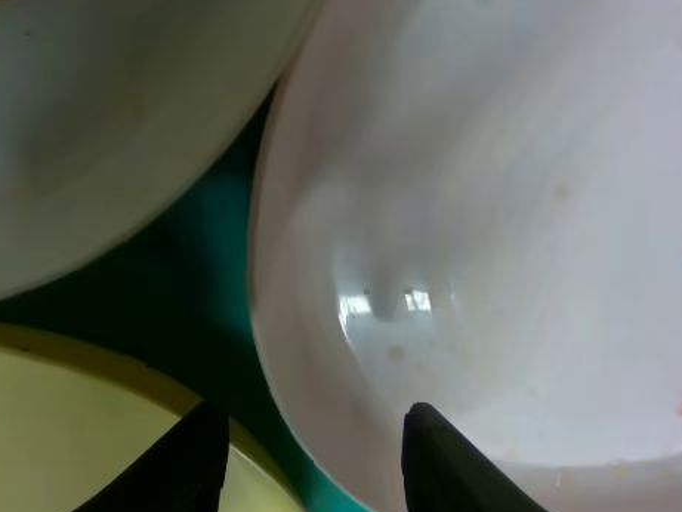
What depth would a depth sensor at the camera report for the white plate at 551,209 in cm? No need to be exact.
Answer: 10
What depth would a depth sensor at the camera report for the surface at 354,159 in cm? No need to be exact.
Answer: 9
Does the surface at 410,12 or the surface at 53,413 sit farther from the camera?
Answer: surface at 53,413
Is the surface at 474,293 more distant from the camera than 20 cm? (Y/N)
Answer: N.
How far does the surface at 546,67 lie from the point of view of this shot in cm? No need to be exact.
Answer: 9
